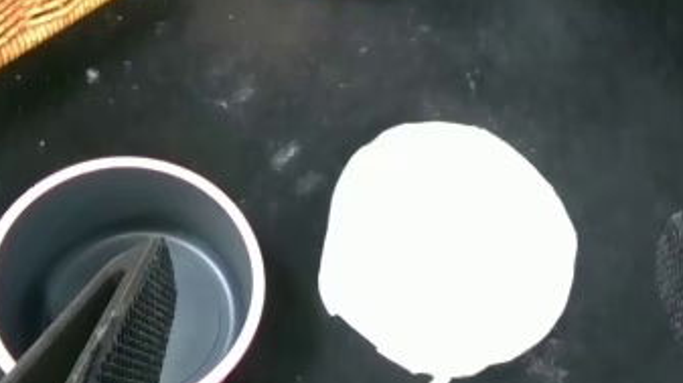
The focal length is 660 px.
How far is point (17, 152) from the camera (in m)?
0.266
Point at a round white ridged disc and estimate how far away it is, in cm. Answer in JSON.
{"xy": [448, 248], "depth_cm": 26.0}
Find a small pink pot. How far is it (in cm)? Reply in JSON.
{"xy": [205, 300], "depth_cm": 26.4}
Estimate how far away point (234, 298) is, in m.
0.258
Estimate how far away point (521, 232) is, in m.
0.270
